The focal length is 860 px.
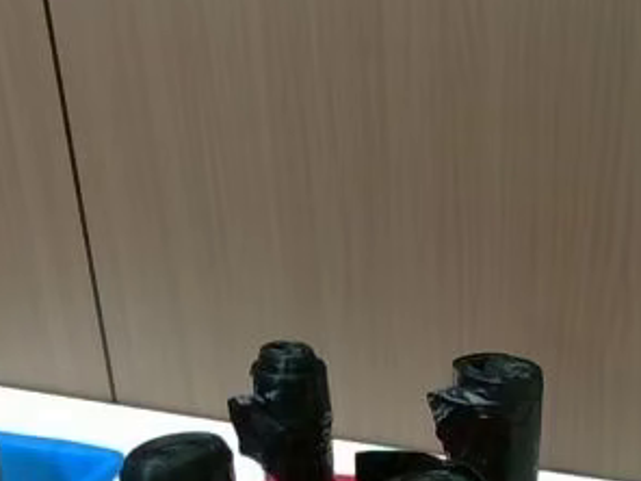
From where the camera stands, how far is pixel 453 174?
0.60m

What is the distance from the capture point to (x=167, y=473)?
1.107ft

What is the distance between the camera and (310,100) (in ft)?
2.08

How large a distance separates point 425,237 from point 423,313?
59 mm

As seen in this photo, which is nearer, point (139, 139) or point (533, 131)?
point (533, 131)

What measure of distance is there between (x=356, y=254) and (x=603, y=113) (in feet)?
0.69

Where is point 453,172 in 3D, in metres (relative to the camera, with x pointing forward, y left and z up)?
(0.599, -0.094, 0.048)

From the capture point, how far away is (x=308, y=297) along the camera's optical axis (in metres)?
0.68

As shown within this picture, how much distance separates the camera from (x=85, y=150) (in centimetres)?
73.9

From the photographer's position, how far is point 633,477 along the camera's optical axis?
59.3 centimetres

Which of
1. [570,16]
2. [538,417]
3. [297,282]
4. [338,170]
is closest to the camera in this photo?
[538,417]

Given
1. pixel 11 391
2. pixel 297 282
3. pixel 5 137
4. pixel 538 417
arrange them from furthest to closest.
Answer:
pixel 11 391 > pixel 5 137 > pixel 297 282 > pixel 538 417

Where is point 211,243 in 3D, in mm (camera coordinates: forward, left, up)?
(707, 85, -4)

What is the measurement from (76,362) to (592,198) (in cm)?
49.3

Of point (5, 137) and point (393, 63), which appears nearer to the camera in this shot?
point (393, 63)

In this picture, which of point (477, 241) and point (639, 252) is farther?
point (477, 241)

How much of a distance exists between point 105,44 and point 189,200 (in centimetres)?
13.3

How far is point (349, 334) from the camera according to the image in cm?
67.1

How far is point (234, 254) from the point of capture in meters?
0.70

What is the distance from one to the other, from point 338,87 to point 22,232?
0.34 m

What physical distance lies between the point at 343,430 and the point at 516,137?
0.28 meters

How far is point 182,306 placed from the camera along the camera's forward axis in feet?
2.42

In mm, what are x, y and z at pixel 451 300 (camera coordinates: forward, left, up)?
(624, -97, -44)
